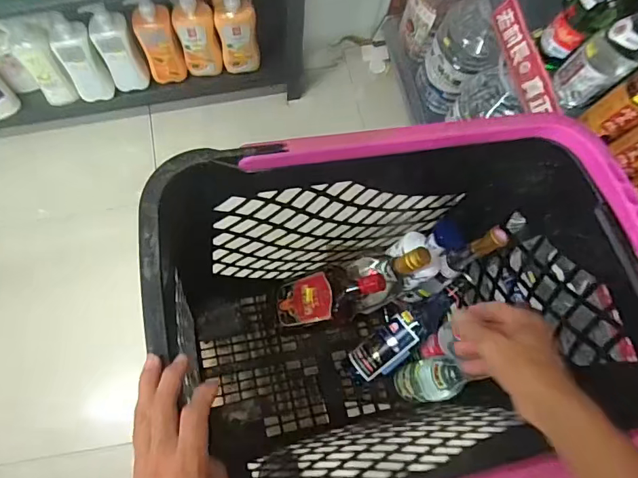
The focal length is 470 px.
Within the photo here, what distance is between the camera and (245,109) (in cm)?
139.2

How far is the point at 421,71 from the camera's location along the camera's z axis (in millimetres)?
1188

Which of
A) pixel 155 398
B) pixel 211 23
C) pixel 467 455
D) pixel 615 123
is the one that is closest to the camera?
pixel 155 398

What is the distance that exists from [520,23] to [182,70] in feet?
2.460

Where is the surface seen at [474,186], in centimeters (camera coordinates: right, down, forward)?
(23.5, -8.4, 76.2)

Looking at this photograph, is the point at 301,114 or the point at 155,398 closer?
the point at 155,398

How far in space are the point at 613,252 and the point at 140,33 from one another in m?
0.980

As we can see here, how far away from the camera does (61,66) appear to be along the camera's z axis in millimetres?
1027

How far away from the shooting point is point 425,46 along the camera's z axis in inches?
44.88

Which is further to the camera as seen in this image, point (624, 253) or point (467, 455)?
point (624, 253)

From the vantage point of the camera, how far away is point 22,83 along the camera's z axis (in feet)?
3.598

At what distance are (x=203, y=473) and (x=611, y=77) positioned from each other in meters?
0.768

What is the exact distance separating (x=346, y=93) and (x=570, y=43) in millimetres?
718

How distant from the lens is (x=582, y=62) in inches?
29.62

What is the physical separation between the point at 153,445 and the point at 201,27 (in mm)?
956

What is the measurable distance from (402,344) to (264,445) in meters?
0.296

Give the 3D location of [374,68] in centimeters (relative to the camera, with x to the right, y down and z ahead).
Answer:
(15.2, -49.3, 136.6)

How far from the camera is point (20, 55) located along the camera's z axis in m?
1.002

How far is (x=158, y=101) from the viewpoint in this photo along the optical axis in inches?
48.47

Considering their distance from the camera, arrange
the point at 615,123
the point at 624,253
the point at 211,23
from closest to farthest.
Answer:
1. the point at 624,253
2. the point at 615,123
3. the point at 211,23

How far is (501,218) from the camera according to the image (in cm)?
74.6

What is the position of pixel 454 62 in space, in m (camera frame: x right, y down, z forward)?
(0.282, -0.379, 1.035)
